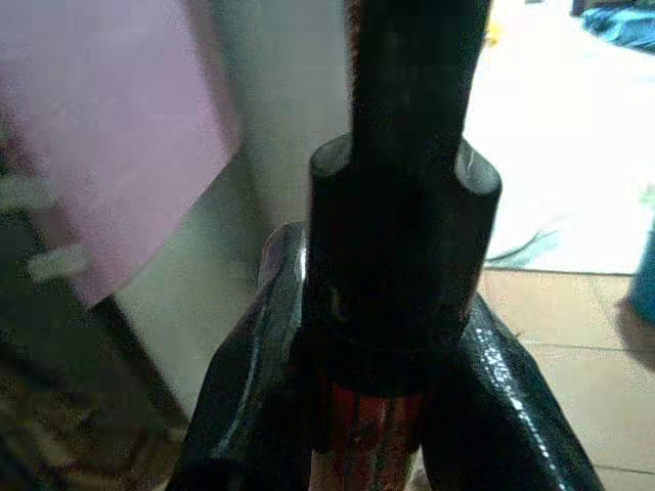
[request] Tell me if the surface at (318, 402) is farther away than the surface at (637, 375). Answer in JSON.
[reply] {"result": false}
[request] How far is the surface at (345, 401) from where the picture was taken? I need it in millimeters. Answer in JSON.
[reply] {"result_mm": 63}
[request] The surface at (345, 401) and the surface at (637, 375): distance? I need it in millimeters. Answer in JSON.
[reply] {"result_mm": 1117}
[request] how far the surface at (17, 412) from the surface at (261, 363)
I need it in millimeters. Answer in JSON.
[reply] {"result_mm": 957}
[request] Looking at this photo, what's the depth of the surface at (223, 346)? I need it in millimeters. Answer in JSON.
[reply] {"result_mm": 63}
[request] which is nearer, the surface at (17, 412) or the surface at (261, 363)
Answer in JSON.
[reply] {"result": "surface at (261, 363)"}
